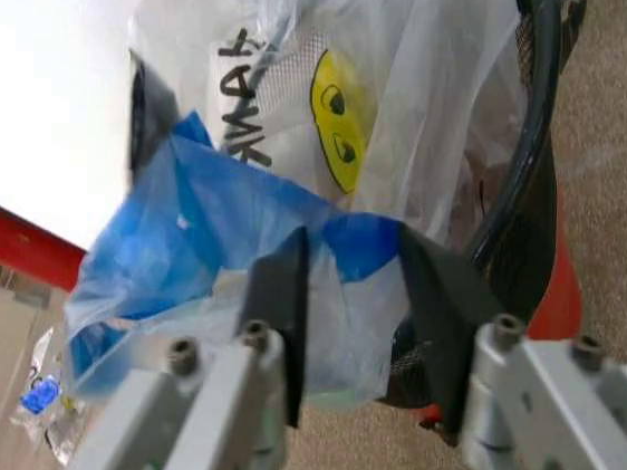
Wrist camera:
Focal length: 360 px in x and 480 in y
### Of point column 42, row 445 and point column 38, row 310, which is a longer way from the camera?
Point column 38, row 310.

### How much deeper does point column 78, row 418 sit in the image than point column 594, row 87?
60.1 centimeters.

### How far off is point column 618, row 223 from whoever took this picture?
32.4 centimeters.

### Is point column 421, row 456 nearer than 21 centimeters to the camera or not?
No.

### Can you tell how far point column 11, row 130 is from the camera?
59.9 centimeters.

